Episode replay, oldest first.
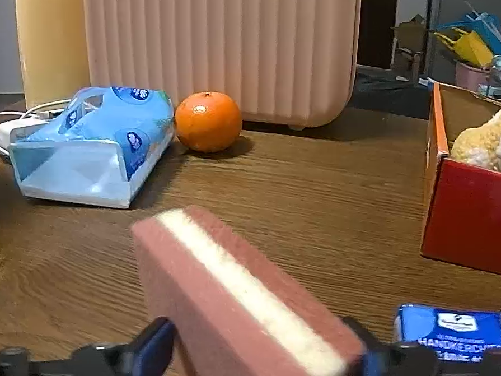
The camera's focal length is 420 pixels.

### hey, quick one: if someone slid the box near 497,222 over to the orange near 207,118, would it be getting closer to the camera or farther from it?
farther

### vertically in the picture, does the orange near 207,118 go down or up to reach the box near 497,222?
down

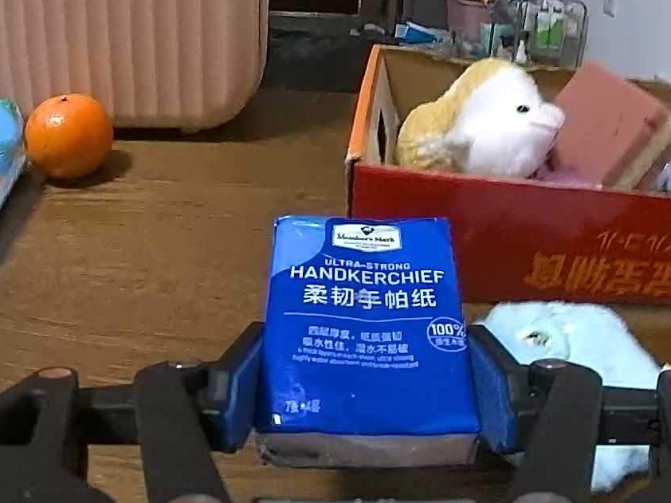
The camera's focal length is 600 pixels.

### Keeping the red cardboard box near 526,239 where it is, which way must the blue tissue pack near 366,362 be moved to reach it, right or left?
right

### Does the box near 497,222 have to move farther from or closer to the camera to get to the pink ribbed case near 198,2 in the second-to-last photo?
farther

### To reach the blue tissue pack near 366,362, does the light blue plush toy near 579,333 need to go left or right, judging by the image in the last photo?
left

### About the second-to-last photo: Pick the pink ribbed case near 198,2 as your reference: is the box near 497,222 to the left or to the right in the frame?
right

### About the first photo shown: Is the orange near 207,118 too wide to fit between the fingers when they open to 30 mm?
yes

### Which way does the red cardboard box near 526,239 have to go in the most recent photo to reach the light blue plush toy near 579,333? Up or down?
down

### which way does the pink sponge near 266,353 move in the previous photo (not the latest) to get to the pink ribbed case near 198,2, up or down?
up

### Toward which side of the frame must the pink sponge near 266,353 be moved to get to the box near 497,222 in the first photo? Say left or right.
right

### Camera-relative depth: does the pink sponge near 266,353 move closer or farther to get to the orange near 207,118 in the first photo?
farther

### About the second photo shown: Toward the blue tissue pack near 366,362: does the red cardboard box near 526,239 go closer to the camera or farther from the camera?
closer

